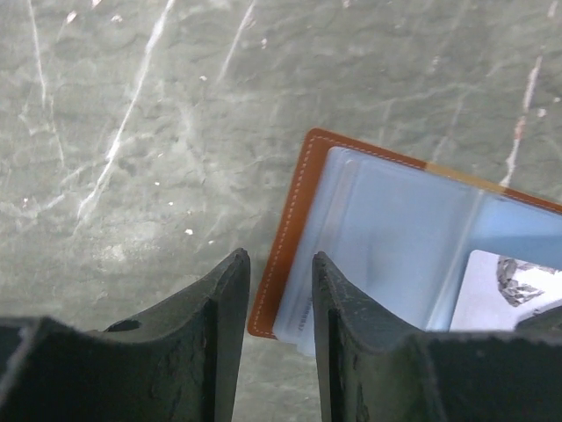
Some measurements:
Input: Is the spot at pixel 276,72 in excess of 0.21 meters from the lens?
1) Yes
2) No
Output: 2
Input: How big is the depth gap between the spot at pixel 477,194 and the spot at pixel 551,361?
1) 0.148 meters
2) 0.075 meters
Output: 1
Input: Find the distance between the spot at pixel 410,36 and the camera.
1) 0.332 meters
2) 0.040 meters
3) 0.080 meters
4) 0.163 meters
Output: 4
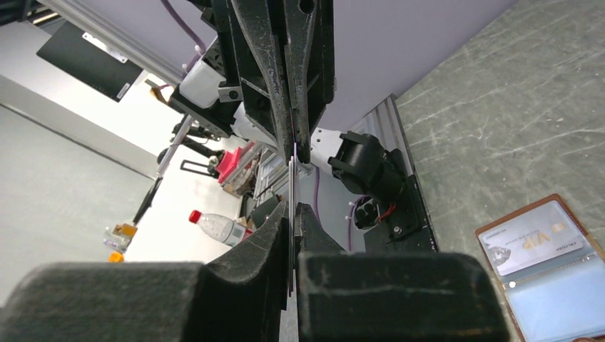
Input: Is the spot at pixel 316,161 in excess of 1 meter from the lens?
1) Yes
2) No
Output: 2
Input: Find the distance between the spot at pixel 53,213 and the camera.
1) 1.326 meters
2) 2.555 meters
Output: 2
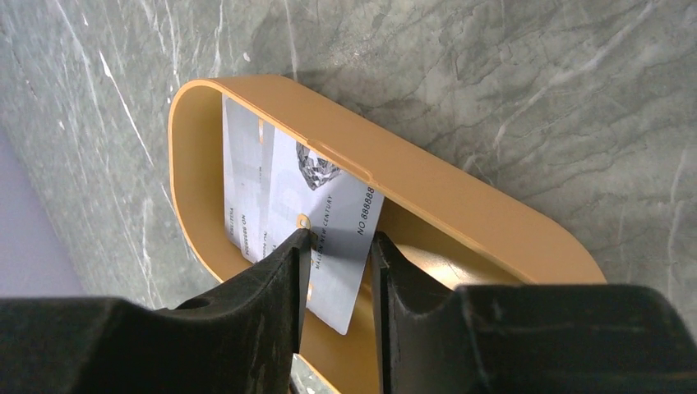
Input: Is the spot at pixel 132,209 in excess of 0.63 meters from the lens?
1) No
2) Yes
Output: 1
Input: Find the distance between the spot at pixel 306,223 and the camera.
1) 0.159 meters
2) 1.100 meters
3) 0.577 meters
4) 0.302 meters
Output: 1
